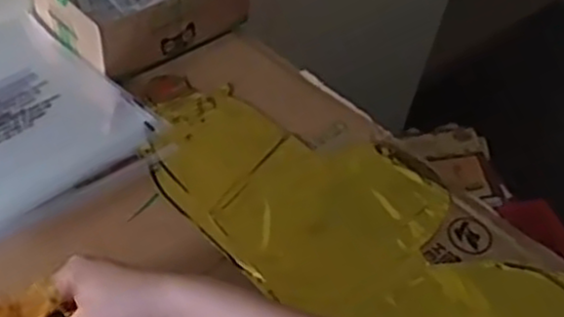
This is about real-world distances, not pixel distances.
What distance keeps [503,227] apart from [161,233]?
312 mm

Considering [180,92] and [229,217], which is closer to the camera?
[229,217]

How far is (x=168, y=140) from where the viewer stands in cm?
68.5

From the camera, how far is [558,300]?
653 millimetres

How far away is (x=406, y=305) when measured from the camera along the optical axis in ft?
2.08

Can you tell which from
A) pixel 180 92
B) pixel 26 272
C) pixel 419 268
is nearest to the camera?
pixel 26 272

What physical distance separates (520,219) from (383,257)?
1.762 feet

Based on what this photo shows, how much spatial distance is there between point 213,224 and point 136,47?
0.679 ft

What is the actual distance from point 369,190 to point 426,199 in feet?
0.18

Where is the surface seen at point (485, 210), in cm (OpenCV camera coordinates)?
(18.6, 4.8, 71.5)

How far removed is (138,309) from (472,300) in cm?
28.9

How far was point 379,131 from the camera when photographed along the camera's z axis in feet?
2.47

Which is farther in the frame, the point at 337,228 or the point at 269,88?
the point at 269,88

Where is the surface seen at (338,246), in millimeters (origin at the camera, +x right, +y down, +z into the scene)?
(48, 76, 659)

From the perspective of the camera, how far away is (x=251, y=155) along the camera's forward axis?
0.71 meters

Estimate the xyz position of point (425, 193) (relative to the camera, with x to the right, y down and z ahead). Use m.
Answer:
(0.131, 0.033, 0.713)

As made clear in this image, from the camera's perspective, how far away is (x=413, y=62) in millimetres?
1541

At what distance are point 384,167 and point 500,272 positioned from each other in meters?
0.14

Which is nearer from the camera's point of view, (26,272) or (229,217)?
(26,272)

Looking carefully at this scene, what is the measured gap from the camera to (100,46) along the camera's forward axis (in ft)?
2.33

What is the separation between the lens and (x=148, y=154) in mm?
683

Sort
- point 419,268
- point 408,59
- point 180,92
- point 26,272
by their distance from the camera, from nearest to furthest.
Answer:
point 26,272 → point 419,268 → point 180,92 → point 408,59

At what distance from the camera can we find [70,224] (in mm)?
616
